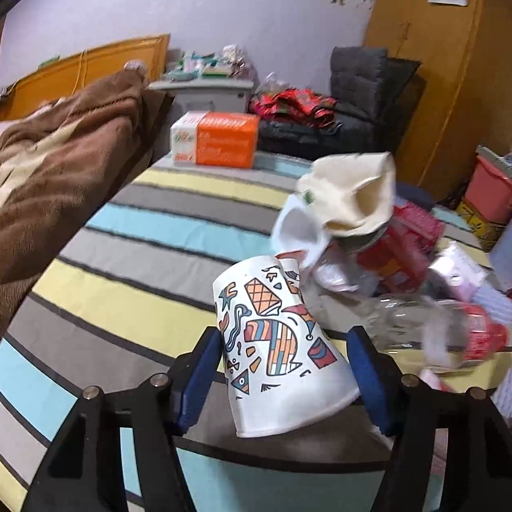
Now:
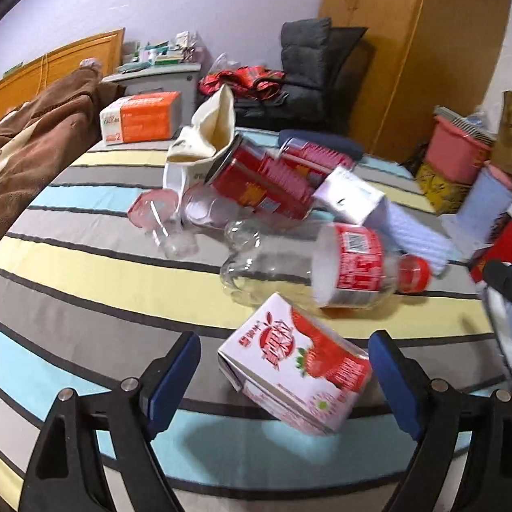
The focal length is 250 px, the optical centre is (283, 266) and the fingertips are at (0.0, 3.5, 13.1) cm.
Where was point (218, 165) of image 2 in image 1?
[370, 238]
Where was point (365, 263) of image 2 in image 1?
[483, 340]
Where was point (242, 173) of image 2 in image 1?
[388, 249]
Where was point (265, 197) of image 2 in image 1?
[399, 271]
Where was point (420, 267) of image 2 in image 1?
[501, 333]
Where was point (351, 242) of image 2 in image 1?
[477, 324]
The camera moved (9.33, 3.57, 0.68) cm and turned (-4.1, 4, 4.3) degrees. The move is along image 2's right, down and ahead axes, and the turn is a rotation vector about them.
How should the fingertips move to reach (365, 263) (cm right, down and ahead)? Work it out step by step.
Same point in image 1: (483, 340)
Lens distortion: too large to triangulate
Depth ≈ 14.3 cm
Right of the camera ≈ 4.9 cm
Down from the camera ≈ -0.2 cm
From the fingertips = (right, down, depth) − fingertips = (4.9, -0.2, 14.3) − (0.0, 3.5, 13.1) = (4.9, -3.7, 1.2) cm
Between the fingers? no
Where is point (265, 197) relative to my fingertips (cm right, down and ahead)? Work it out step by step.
Same point in image 1: (399, 271)
Lens distortion: too large to triangulate
Depth ≈ 18.3 cm
Right of the camera ≈ -1.3 cm
Down from the camera ≈ -5.2 cm
From the fingertips = (right, down, depth) − fingertips = (-1.3, -5.2, 18.3) − (0.0, 3.5, 13.1) = (-1.3, -8.7, 5.2) cm
Between the fingers? no
